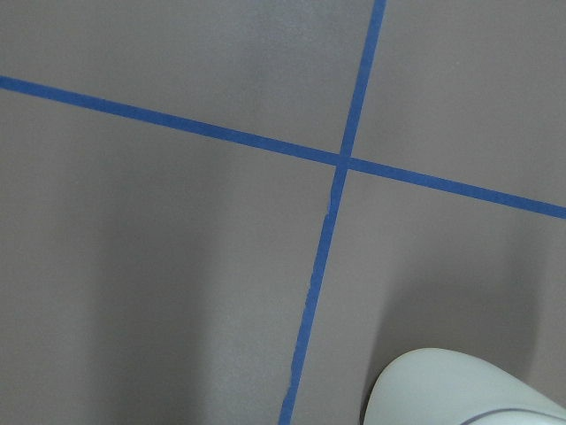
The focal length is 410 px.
### Tell me how far into the scene pixel (424, 299) sits, measured from the camera. No need to be exact.
around 35 centimeters

### What's the camera depth reading for pixel (240, 218)? No need to be exact.
around 34 centimeters

### Does pixel (72, 387) sit beyond the 10 centimeters mark from the camera?
yes

### What is the distance between the camera and pixel (221, 163)? No need to be exact.
around 34 centimeters

